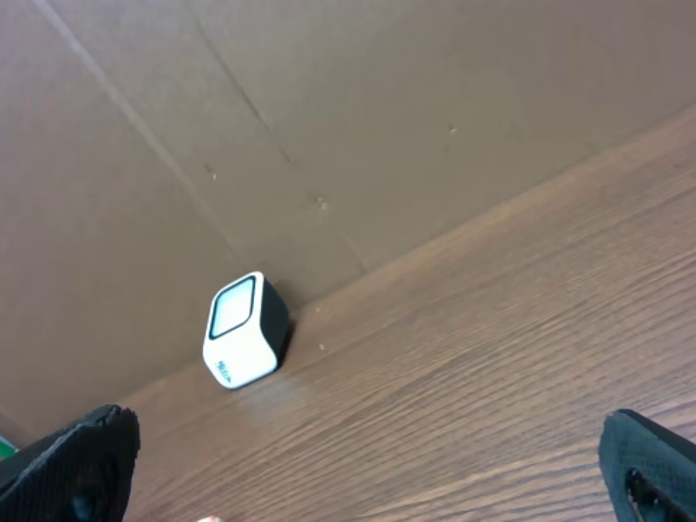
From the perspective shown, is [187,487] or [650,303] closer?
[650,303]

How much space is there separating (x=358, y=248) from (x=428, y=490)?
387mm

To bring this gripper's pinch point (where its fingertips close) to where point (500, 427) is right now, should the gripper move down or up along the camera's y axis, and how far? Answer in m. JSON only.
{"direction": "down", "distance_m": 0.079}

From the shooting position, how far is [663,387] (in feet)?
0.874

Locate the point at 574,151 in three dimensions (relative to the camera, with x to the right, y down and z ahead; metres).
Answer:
(0.276, -0.133, 0.552)

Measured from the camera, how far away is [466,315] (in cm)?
44.4

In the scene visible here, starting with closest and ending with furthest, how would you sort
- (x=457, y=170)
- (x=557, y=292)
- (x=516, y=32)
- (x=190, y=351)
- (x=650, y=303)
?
1. (x=650, y=303)
2. (x=557, y=292)
3. (x=516, y=32)
4. (x=457, y=170)
5. (x=190, y=351)

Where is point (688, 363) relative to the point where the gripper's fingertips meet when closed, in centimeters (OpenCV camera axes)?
(20.0, 2.8, 17.5)

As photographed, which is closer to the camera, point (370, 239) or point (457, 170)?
point (457, 170)

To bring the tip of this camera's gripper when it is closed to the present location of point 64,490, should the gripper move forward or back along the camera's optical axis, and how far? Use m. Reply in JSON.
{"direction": "back", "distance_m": 0.020}

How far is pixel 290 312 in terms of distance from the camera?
0.709 meters

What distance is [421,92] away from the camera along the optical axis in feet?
1.794

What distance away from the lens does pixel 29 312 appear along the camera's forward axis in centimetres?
80.0

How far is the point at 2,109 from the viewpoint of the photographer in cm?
63.3

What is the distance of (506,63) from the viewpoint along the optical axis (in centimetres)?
52.0

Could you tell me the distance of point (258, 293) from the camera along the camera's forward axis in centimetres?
60.4

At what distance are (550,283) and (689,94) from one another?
1.024ft

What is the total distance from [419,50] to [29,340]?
78.6 centimetres

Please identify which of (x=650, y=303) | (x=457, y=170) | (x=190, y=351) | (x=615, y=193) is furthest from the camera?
(x=190, y=351)

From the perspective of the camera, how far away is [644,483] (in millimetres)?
79

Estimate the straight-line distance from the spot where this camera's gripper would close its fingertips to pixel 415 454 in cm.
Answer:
27.2

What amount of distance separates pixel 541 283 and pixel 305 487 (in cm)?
26.7

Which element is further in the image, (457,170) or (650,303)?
(457,170)

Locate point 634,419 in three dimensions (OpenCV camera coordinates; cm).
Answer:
(5.3, 3.0, 8.4)

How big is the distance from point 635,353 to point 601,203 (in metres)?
0.217

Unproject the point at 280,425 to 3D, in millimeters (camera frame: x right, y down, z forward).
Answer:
(-66, 164, 475)

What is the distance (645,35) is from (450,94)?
0.218m
